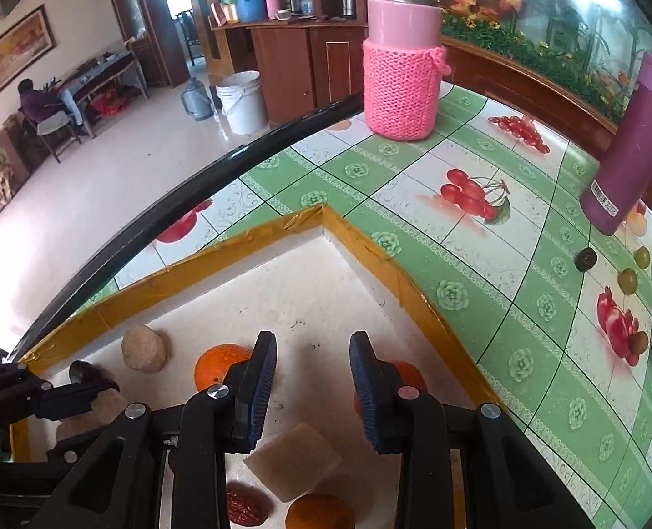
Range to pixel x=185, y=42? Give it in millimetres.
about 2614 mm
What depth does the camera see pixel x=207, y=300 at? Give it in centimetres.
about 17.0 cm
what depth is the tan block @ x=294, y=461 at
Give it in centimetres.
about 10.1 cm
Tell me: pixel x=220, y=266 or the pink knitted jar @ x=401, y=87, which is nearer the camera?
pixel x=220, y=266
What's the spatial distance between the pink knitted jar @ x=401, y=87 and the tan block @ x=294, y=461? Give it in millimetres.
about 281 mm
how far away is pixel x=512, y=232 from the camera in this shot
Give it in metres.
about 0.194 m
